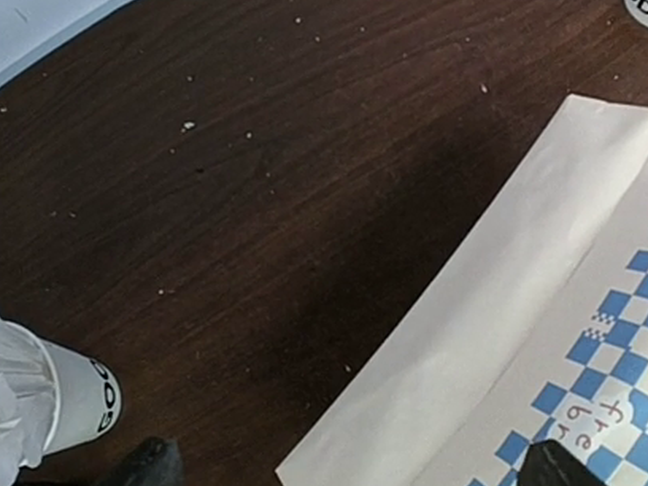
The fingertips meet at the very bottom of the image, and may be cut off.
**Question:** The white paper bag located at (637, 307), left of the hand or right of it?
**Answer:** Hmm, right.

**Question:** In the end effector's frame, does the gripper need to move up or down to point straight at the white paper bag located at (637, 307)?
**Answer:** You'd move down.

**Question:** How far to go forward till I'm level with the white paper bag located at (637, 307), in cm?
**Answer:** Estimated 9.0 cm.

